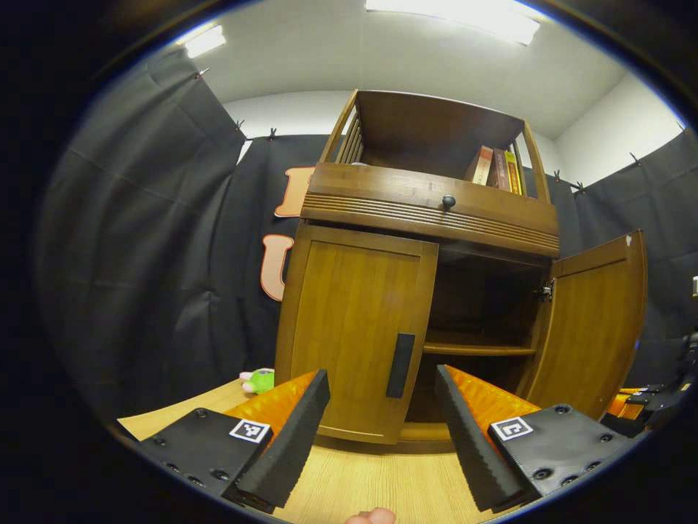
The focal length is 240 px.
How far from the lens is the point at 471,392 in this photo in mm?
96

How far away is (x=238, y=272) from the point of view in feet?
3.715

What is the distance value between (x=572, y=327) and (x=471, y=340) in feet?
0.887

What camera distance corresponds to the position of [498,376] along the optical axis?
502 millimetres

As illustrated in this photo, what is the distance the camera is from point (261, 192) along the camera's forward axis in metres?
1.184

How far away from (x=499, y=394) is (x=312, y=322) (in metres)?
0.405

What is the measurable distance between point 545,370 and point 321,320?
50.8cm

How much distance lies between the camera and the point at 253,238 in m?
1.143

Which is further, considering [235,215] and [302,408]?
[235,215]

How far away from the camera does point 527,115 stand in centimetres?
146.3

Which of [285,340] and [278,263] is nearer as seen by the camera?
[285,340]

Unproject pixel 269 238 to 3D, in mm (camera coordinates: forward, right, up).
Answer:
(1086, -391, 130)

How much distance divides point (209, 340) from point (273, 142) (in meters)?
1.328

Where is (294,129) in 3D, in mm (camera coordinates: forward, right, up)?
(1398, -430, 1071)

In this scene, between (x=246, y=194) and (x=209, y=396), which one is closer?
(x=209, y=396)

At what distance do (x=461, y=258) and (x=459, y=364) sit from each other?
557mm

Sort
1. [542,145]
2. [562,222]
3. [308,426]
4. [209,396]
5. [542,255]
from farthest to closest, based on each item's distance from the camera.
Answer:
[542,145] > [562,222] > [209,396] > [542,255] > [308,426]

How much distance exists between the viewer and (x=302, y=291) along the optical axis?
470mm

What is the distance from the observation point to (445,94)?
162.2cm

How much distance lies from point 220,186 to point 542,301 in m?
1.445

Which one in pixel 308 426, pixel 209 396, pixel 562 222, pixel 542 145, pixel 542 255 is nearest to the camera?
pixel 308 426

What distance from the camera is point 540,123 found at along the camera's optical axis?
1.472 meters

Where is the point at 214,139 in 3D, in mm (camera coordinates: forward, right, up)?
(923, -743, 730)
